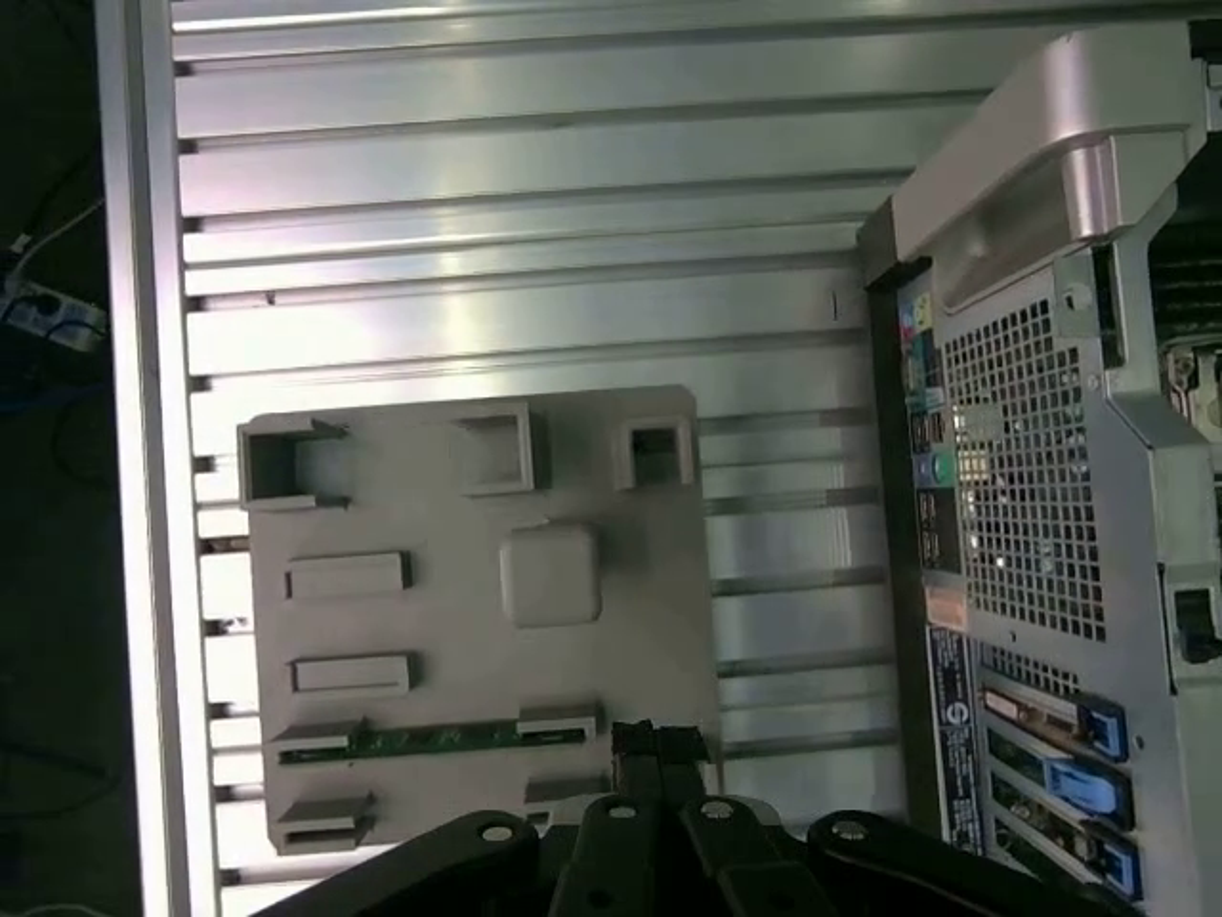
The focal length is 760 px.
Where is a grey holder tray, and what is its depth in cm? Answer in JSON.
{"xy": [631, 554], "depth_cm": 36.3}
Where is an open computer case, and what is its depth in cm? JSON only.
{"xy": [1051, 480], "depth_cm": 25.2}
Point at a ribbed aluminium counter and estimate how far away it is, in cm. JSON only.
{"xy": [480, 230], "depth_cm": 37.5}
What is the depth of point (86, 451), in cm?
116.9
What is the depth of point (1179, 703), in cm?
20.2
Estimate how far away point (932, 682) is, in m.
0.35
